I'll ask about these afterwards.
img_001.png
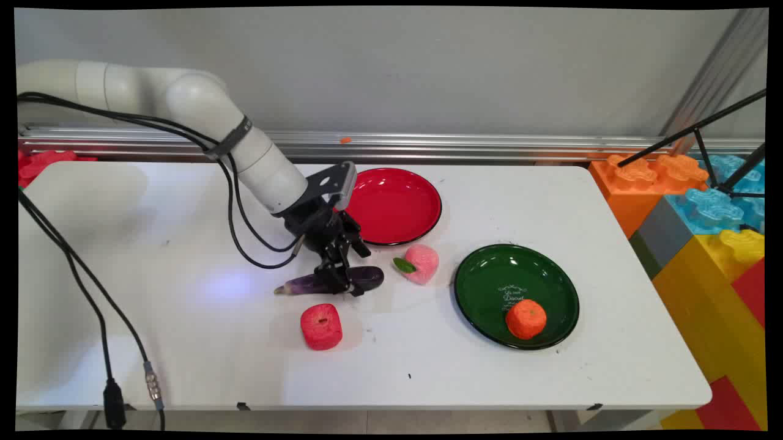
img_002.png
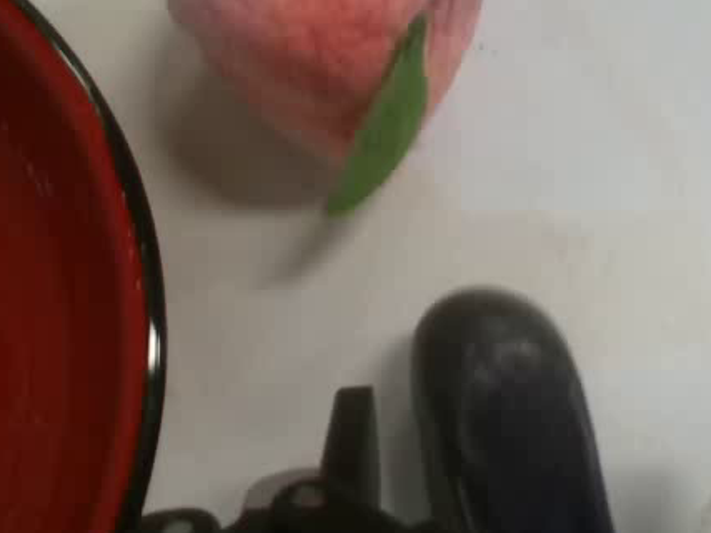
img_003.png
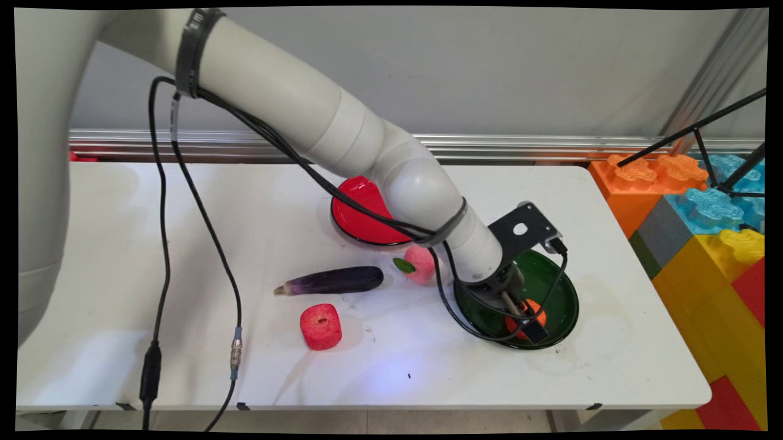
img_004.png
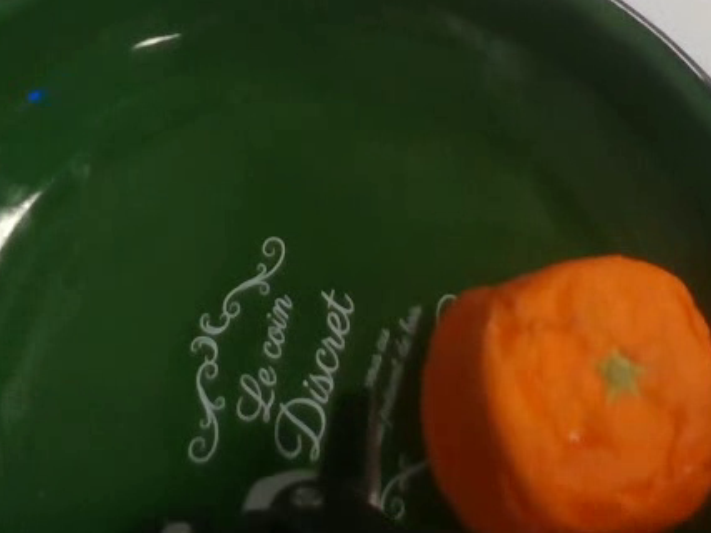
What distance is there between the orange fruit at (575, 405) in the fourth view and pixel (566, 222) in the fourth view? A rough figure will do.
roughly 71 mm

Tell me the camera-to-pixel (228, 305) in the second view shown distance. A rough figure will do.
roughly 254 mm

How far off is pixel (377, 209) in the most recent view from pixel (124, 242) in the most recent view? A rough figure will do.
roughly 60 mm

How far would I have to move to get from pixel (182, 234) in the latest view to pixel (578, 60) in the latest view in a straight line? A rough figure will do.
roughly 104 mm

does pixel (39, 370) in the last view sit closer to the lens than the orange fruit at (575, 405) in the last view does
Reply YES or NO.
NO

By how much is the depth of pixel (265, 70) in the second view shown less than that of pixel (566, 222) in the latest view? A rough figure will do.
33 mm

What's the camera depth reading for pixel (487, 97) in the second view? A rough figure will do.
roughly 269 mm

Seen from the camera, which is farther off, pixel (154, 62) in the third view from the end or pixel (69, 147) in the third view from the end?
pixel (154, 62) in the third view from the end

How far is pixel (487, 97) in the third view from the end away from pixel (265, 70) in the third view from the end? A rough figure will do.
roughly 77 mm

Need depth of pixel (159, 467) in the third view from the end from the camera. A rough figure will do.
roughly 245 mm

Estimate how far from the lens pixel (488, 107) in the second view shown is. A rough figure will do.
roughly 269 mm

